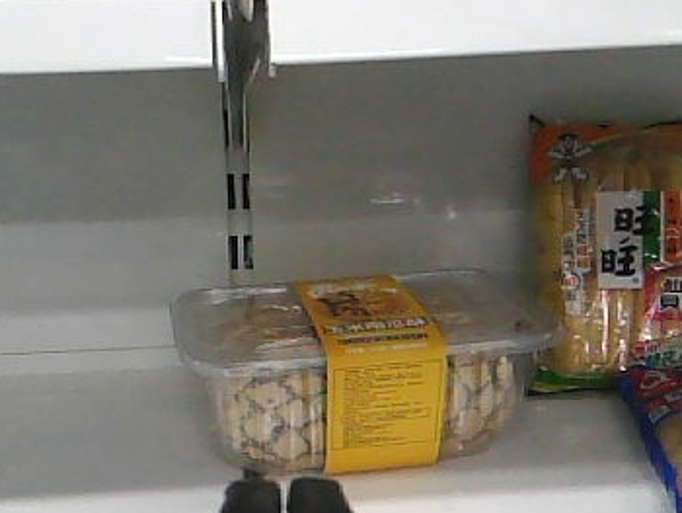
In camera coordinates, pixel (634, 363) has a depth of 71.1 cm.
From the lens, pixel (369, 393) is about 57.0 cm away.
The estimated distance from pixel (544, 467) to pixel (369, 393) is 13.0 cm.
The straight-line distance between pixel (634, 363) and pixel (558, 467) is 13.8 cm.
Pixel (587, 334) lies at a distance from pixel (605, 147) of about 13.7 cm.
